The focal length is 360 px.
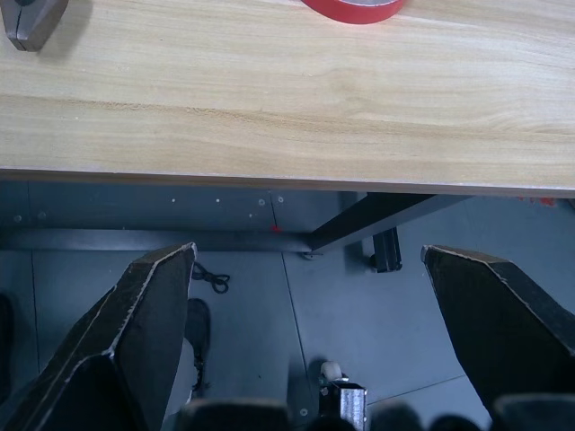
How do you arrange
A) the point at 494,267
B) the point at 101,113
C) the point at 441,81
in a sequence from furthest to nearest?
the point at 441,81, the point at 101,113, the point at 494,267

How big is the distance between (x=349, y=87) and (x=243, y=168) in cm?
7.6

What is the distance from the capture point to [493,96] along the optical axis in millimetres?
222

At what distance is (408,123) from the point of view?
0.664 feet

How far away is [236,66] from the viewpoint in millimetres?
181

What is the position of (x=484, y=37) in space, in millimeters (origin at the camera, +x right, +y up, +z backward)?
(132, 116, -229)

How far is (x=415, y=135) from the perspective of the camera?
20.3cm

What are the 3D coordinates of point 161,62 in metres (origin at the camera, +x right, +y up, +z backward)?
(-0.060, 0.075, -0.173)

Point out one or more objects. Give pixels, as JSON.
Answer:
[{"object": "tape", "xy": [356, 8]}]

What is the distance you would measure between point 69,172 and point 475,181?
0.721 feet

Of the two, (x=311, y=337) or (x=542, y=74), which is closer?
(x=542, y=74)

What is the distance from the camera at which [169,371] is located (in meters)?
0.077

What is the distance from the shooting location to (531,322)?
0.064 meters

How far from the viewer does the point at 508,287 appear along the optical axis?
7.0 cm

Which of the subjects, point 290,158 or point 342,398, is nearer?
point 290,158

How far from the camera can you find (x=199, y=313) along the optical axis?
722 mm

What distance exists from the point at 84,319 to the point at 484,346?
0.081 meters

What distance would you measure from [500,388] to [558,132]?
0.768 feet
